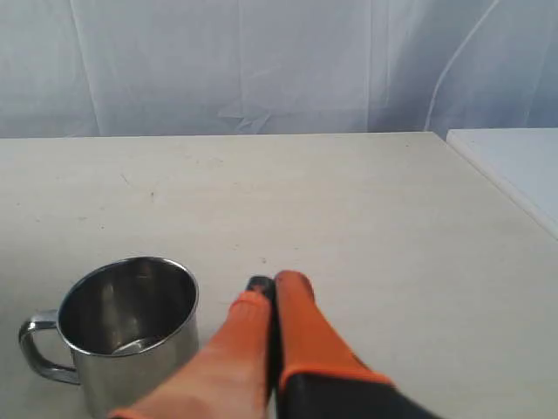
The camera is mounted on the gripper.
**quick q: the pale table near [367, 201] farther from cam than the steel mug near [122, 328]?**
Yep

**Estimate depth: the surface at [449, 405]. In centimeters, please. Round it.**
30 centimeters

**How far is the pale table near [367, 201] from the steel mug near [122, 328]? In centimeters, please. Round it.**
33 centimeters

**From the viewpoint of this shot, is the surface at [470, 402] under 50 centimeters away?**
Yep

